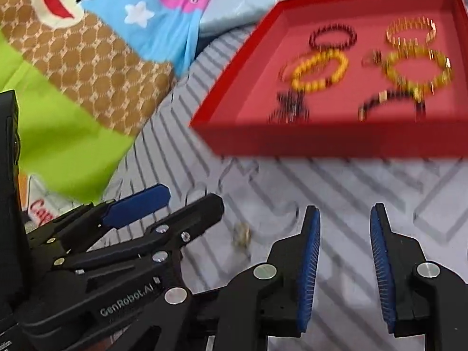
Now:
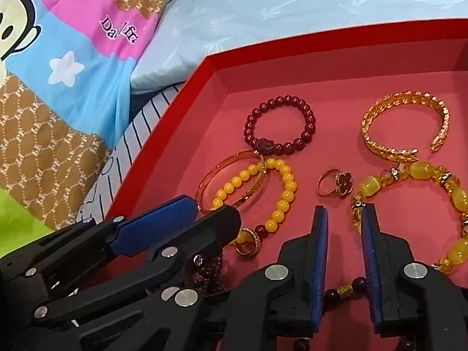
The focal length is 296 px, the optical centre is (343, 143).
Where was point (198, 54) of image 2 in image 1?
[266, 2]
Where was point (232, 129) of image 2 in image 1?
[296, 45]
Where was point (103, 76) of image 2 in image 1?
[172, 22]
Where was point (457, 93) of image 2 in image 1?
[442, 22]
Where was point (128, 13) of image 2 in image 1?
out of view
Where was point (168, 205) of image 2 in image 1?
moved
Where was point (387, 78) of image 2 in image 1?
[400, 15]
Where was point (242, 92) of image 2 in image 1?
[302, 26]
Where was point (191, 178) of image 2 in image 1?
[270, 70]
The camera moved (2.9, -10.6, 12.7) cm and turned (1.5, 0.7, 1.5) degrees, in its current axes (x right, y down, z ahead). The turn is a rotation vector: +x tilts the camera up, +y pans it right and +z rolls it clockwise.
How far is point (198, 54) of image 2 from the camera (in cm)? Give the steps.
Same point in image 1: (266, 2)
Lens distortion: too large to triangulate
Estimated depth ≈ 28.6 cm
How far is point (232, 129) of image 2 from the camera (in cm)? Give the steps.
Same point in image 1: (296, 45)
Lens distortion: too large to triangulate
Estimated depth ≈ 24.2 cm
